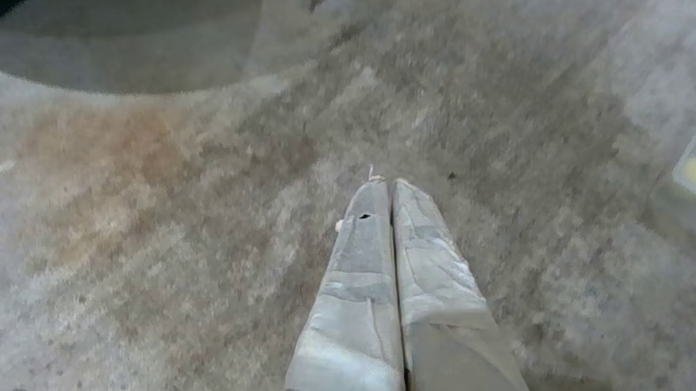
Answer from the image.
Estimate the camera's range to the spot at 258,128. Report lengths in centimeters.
79.7 cm.

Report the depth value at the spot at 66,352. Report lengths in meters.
0.624 m.

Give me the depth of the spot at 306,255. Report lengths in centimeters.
71.2 cm.

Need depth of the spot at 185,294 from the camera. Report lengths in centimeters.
67.0 cm.

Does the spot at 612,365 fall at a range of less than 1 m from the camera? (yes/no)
Yes.

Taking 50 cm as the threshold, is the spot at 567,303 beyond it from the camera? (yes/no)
Yes.

